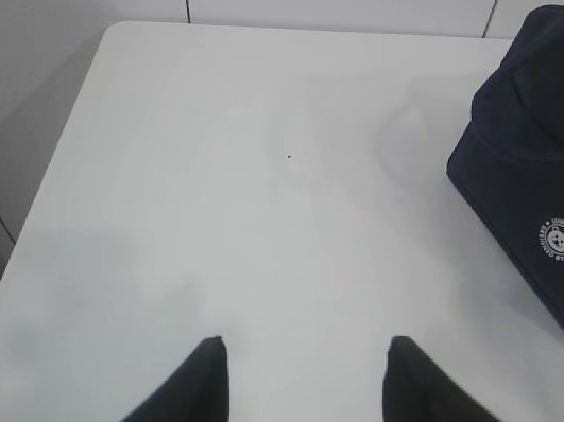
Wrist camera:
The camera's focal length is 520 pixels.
With respect to the gripper tips, the lateral displacement of the bag seen at (563, 159) is 0.17 m right.
Looking down the gripper's axis, the fingertips are behind the bag seen at (563, 159) by 0.24 m.
